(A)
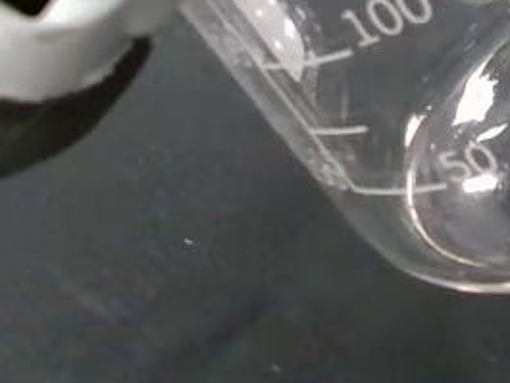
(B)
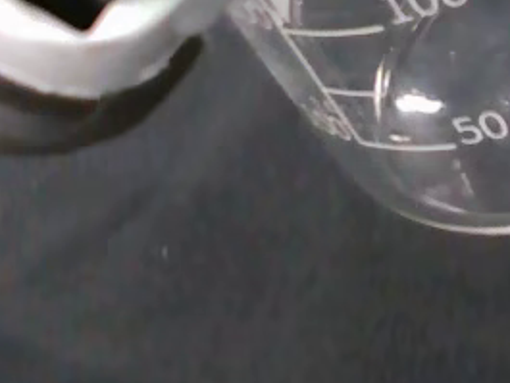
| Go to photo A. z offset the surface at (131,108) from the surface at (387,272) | 0.075 m |
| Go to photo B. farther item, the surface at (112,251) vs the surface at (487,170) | the surface at (112,251) |
